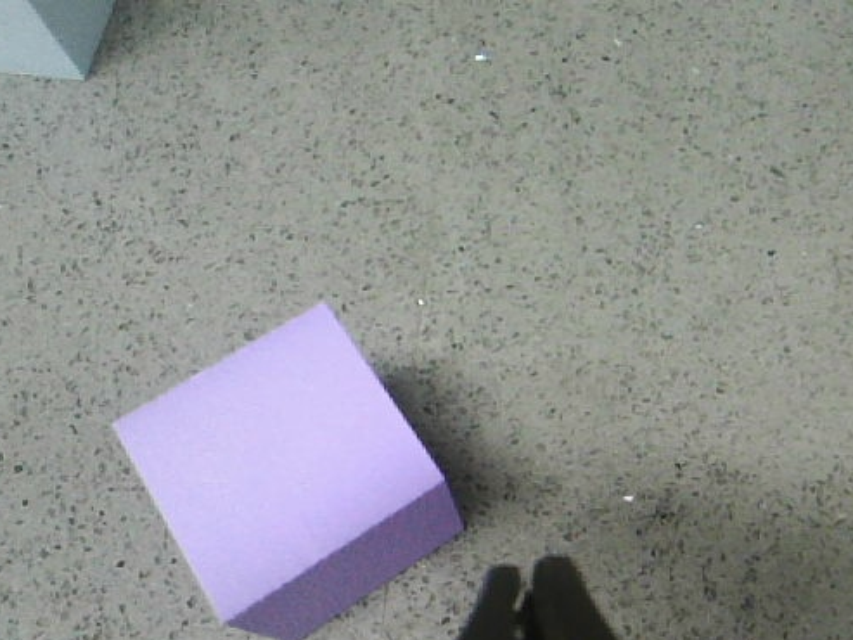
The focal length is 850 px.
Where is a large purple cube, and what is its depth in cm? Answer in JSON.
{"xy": [298, 492], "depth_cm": 20.8}
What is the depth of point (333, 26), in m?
0.331
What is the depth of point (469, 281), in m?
0.293
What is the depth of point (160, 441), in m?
0.212
